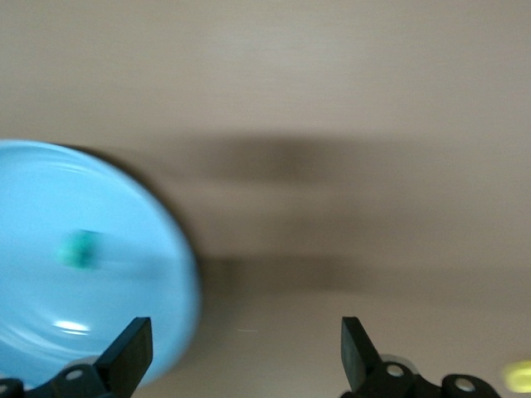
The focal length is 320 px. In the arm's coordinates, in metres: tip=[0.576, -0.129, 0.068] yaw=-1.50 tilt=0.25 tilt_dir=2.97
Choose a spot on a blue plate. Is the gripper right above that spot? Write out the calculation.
Blue plate: pixel (96, 257)
Where the gripper would land: (259, 254)
Gap right in the image ≈ -0.120 m
Gap up in the image ≈ 0.001 m
Image right, in the arm's axes = (cos(yaw), sin(yaw)) = (cos(-1.50), sin(-1.50)) = (0.071, -0.997)
Image up, in the arm's axes = (-sin(yaw), cos(yaw)) = (0.997, 0.071)
Move = gap right · image right + gap up · image up = -0.120 · (0.071, -0.997) + 0.001 · (0.997, 0.071) = (-0.008, 0.120) m
Goal = tip + move = (0.576, -0.129) + (-0.008, 0.120) = (0.568, -0.009) m
Length of the move = √((-0.008)² + 0.120²) = 0.120 m
Lined up (within 0.02 m)? 0.120 ≥ 0.02, so no
